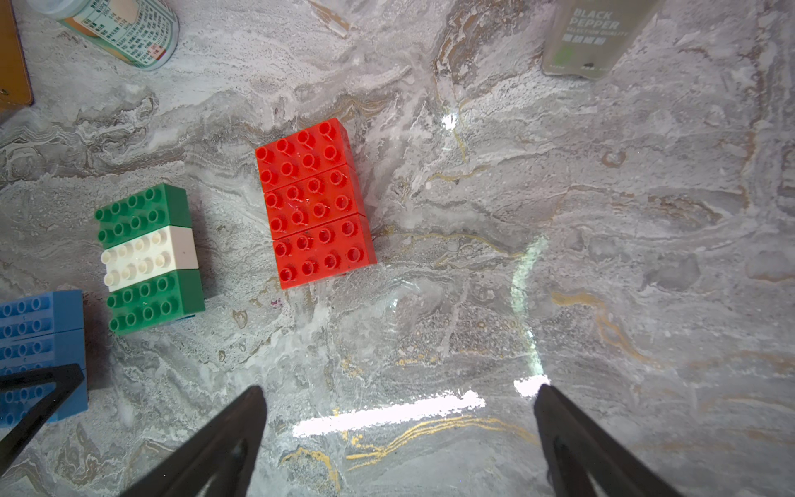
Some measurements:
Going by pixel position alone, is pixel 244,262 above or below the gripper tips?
above
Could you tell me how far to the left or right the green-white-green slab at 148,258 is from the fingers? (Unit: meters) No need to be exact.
left by 0.19
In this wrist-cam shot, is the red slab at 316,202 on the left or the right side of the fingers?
left
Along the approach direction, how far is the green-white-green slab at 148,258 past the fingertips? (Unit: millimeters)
119
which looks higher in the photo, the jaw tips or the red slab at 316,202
the red slab at 316,202
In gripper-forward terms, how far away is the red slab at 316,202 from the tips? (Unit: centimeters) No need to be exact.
12
